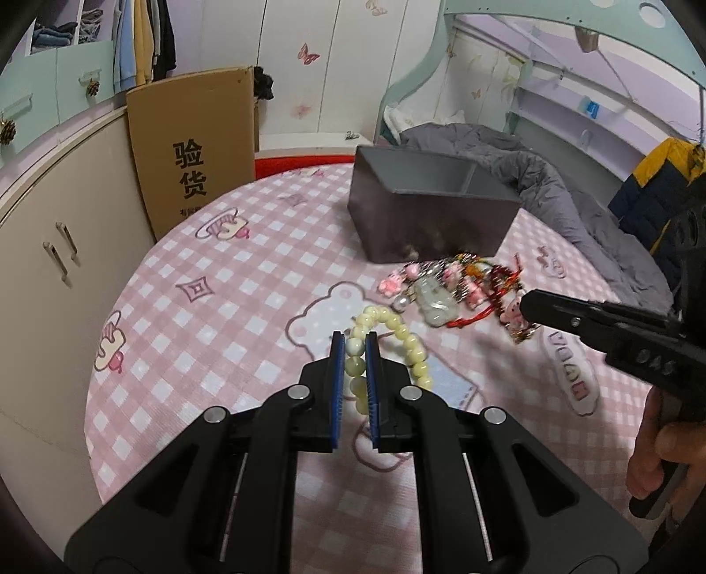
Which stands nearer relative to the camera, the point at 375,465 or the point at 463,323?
the point at 375,465

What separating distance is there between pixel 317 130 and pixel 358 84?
37.5cm

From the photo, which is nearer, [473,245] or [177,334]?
[177,334]

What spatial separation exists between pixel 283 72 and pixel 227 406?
1.572m

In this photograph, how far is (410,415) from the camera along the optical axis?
0.068 metres

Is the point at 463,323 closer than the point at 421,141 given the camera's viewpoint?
Yes

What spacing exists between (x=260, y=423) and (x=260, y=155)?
52.26 inches

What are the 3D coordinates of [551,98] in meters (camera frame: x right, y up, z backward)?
(1.403, 1.242, -1.256)

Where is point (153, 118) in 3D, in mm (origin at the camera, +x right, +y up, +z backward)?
(-627, 480, -569)

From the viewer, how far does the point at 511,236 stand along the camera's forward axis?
289 millimetres

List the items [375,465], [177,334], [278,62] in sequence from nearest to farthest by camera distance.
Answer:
[375,465] < [177,334] < [278,62]

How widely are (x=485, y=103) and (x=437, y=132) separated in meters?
0.745

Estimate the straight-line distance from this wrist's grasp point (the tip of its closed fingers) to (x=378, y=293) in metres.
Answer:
0.073

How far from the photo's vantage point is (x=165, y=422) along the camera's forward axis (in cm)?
10.3

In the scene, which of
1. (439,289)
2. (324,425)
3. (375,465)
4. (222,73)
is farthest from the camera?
(222,73)

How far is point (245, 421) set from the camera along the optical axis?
66 millimetres

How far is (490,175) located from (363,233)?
0.152 metres

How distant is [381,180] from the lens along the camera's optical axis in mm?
183

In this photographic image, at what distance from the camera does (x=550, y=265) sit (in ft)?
0.867

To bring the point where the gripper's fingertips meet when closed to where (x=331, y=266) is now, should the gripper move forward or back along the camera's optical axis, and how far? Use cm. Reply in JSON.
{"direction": "forward", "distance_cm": 8.1}

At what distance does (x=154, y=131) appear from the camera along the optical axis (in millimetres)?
601

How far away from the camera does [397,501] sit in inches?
3.80

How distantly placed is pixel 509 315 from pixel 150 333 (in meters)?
0.262

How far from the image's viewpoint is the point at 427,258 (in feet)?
0.760

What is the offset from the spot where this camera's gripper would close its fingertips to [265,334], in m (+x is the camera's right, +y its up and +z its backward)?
(-0.055, -0.003, -0.028)

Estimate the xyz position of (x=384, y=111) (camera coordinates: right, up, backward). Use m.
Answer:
(0.181, 0.973, -1.438)

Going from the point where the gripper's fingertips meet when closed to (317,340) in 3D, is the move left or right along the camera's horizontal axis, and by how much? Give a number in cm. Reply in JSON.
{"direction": "left", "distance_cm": 2.2}
